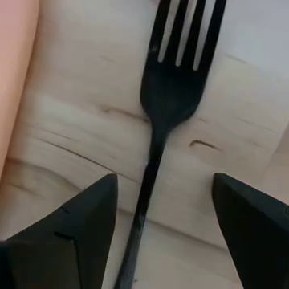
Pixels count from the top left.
How far forward is the dark fork @ x=164, y=96, measured from the fingertips along where the gripper points? Round it. ~0.01 meters
How much lateral travel brings the tool tip in line with the orange-handled fork @ x=0, y=120? Round it. left 0.07 meters
Across and up/down, how far is the dark fork @ x=164, y=96 from where the TCP is pointing? Round it. left 0.00 meters, then up 0.04 meters
What's the image-vertical offset of the orange-handled fork @ x=0, y=120 from the gripper's line in the wrist camera? Round it. up 0.03 meters
